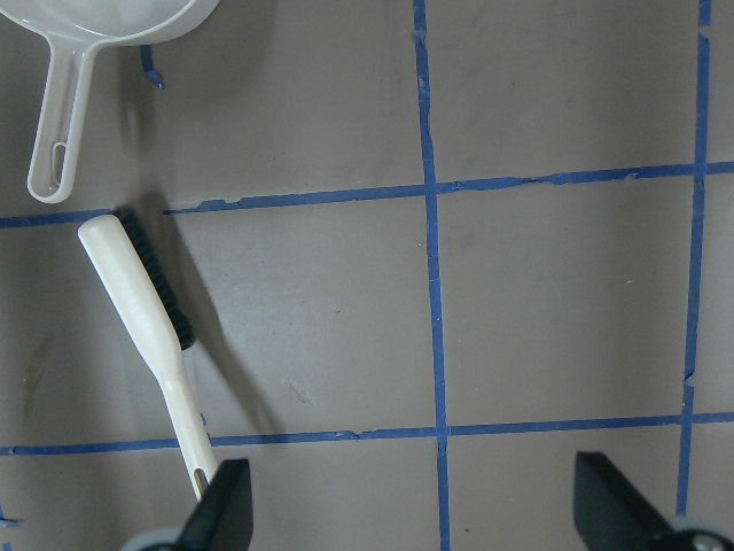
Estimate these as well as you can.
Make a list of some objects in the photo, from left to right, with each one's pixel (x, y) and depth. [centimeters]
white plastic strainer: [75, 31]; 44.3 cm
white brush: [117, 247]; 45.3 cm

